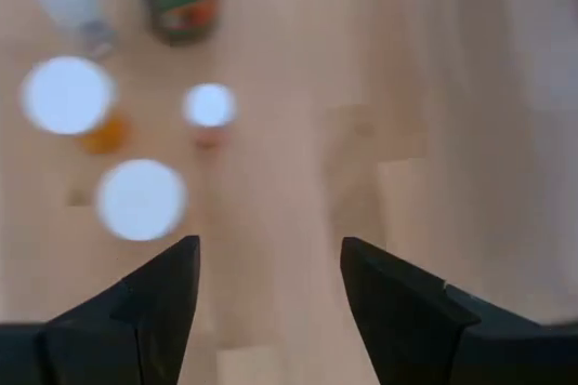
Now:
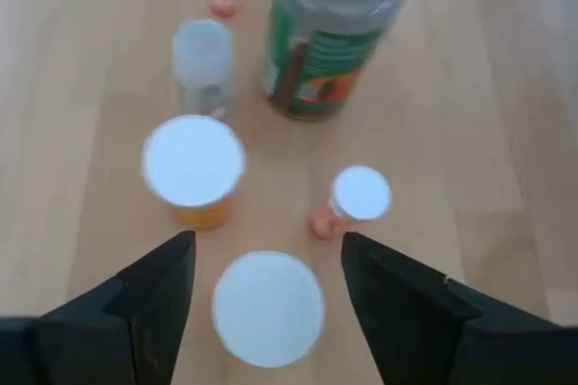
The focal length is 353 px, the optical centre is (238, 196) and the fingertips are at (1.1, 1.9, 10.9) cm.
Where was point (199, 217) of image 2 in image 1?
[101, 141]
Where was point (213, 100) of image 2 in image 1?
[93, 37]
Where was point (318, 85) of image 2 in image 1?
[177, 14]
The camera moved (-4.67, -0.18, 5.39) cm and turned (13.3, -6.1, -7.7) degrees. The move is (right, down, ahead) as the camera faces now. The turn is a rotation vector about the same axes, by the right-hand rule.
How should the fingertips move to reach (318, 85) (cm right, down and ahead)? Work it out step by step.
Same point in image 1: (177, 14)
Lens distortion: small
Without the rotation = (177, 14) rotated by (-13.3, 6.1, 7.7) degrees = (236, 106)
Disparity in x = 236 - 318 = -82 px
Pixels from centre = 236 - 238 = -2 px
Depth = (focal length * move right - pixels from centre * move ahead) / disparity = (353 * (-4.67) - (-2) * 5.39) / (-82) = (-1648.51 - (-10.78)) / (-82) = -1637.73 / (-82) = 20.0 cm
Right of the camera = (x - centre x) * depth / focal length = (318 - 238) * 20.0 / 353 = 4.5 cm
Down from the camera = (y - centre y) * depth / focal length = (85 - 196) * 20.0 / 353 = -6.3 cm
From the fingertips = (right, down, depth) - fingertips = (4.5, -6.3, 20.0) - (1.1, 1.9, 10.9) = (3.4, -8.2, 9.1) cm
Between the fingers? no
